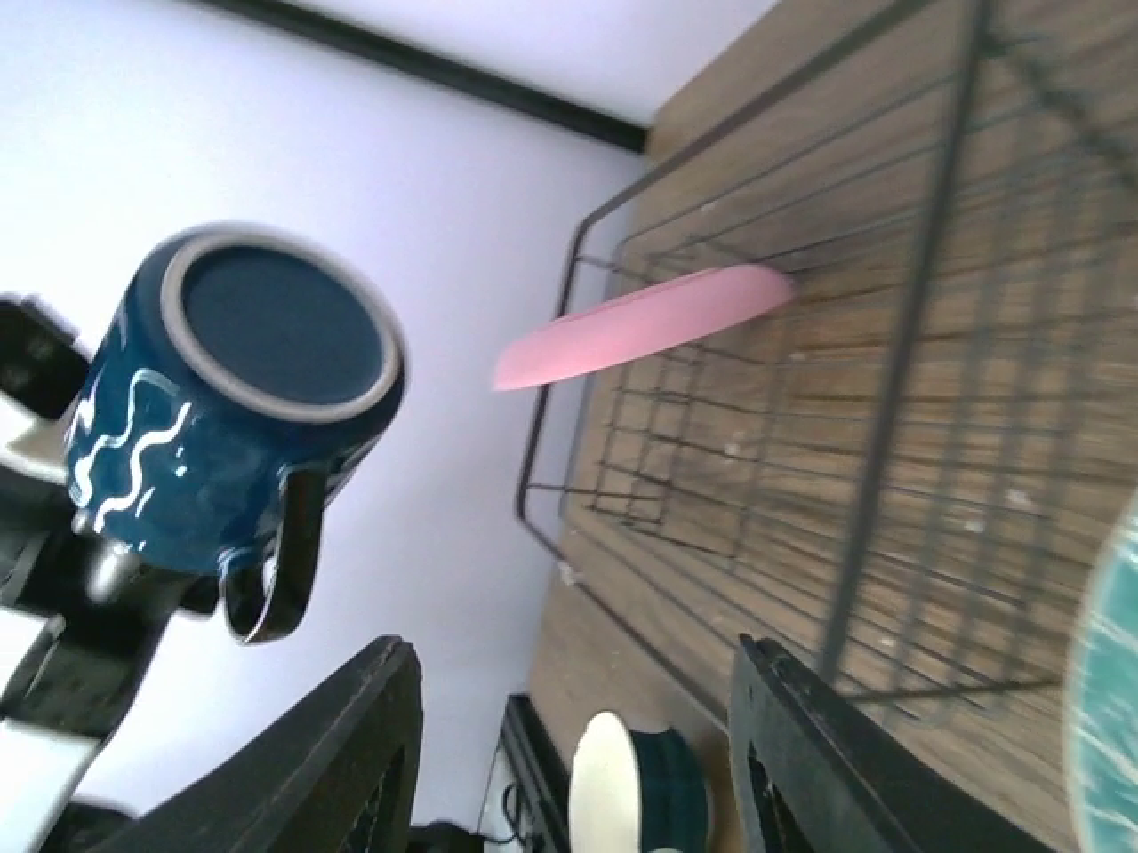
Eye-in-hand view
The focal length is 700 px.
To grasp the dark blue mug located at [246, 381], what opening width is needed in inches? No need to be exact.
3 inches.
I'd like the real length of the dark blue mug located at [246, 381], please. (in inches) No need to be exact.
5 inches.
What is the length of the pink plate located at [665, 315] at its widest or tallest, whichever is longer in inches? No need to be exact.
7 inches.
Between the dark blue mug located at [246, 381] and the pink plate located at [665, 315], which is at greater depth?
The pink plate.
